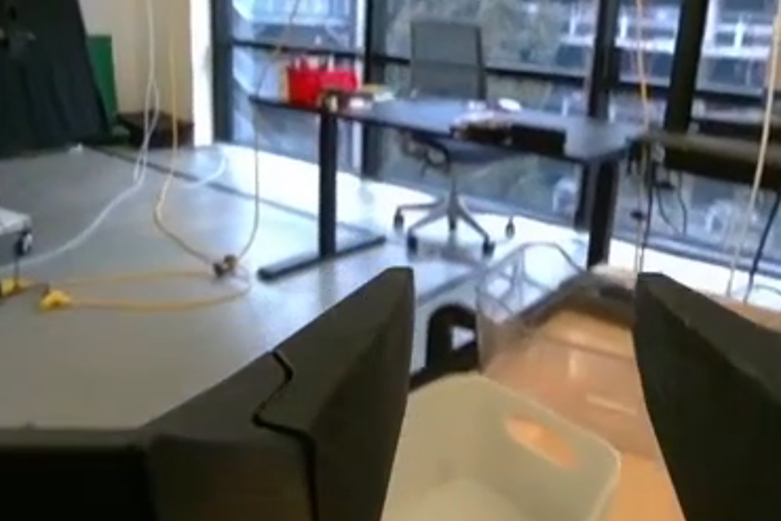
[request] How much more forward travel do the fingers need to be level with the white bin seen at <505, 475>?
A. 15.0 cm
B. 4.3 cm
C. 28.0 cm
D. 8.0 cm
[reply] C.
